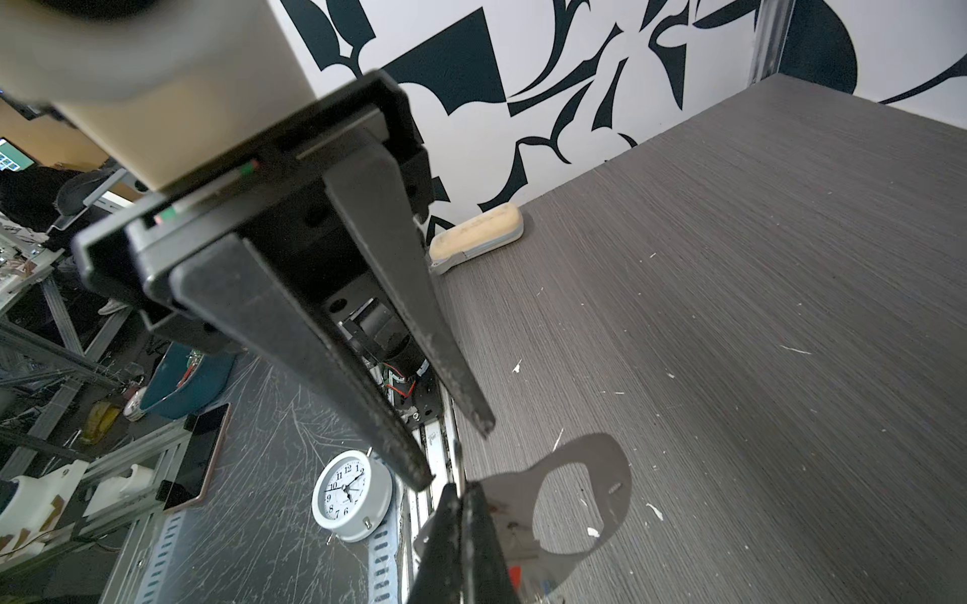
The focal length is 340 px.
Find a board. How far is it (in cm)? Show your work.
Location: (476, 235)
Opposite edges: (467, 220), (482, 254)
Apparent span = √((482 - 467)² + (254 - 220)²) = 37 px
True span ≈ 6.7 cm
Distance = focal length · true span / apparent span = 340 · 6.7 / 37 = 61.6 cm
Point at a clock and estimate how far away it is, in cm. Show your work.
Location: (352, 494)
Opposite edges: (320, 474), (385, 516)
Apparent span = √((385 - 320)² + (516 - 474)²) = 77 px
True span ≈ 9.4 cm
Distance = focal length · true span / apparent span = 340 · 9.4 / 77 = 41.5 cm
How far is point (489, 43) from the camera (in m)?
0.55
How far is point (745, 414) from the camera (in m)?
0.33
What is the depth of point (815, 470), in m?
0.29
